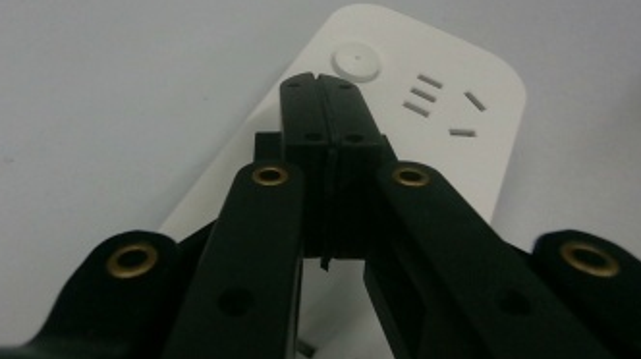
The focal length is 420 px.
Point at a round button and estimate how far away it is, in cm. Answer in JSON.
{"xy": [356, 58], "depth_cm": 12.9}
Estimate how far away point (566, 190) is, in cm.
14.7
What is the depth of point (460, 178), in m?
0.110
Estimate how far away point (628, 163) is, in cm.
15.5
